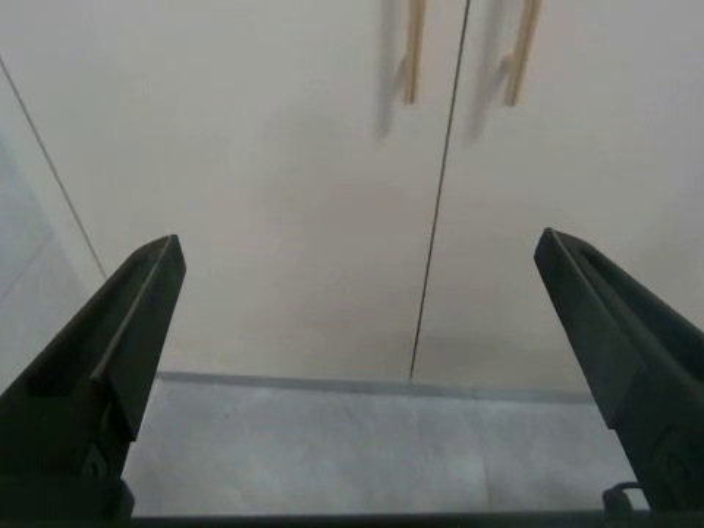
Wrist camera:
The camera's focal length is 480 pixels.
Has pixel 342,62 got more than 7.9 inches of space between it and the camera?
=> yes
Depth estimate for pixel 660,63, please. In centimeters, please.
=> 37 centimeters
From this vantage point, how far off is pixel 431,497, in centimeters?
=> 66 centimeters
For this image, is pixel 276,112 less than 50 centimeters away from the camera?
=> yes
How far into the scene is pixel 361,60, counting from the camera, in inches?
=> 15 inches
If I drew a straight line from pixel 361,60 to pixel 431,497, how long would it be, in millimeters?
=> 572 millimeters
